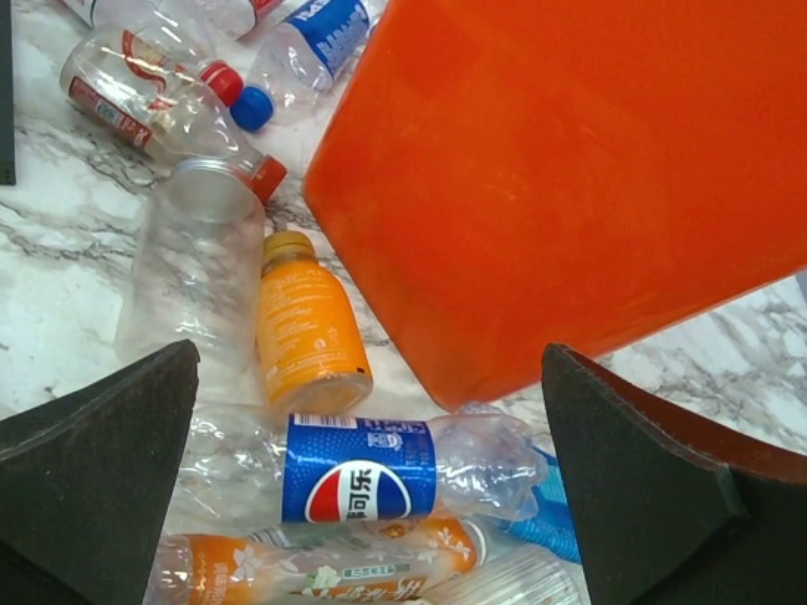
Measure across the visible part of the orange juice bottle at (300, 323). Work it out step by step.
Actual size ≈ 5.7 cm
Edges: (258, 332), (352, 314)
Apparent size = sqrt((352 - 258)^2 + (332 - 314)^2) = 96 px
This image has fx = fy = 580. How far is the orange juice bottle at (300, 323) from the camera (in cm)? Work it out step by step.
Distance = focal length * actual size / apparent size = 580 * 5.7 / 96 = 34.4 cm
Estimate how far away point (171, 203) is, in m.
0.352
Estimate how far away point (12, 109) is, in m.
0.345
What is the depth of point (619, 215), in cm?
26.1
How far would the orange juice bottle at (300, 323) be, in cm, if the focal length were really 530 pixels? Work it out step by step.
Distance = focal length * actual size / apparent size = 530 * 5.7 / 96 = 31.5 cm
